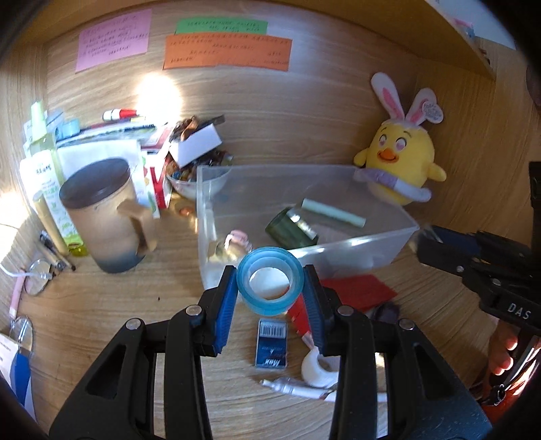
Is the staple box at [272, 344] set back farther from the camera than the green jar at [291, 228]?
no

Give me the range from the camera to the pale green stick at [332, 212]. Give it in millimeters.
About 318 millimeters.

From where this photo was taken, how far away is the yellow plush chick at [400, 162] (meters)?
Roughly 0.314 meters.

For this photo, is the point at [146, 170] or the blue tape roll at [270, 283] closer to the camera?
The blue tape roll at [270, 283].

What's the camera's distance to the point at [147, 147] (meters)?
It's roughly 0.215 meters from the lens.

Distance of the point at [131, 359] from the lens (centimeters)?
Approximately 4.6 centimeters.

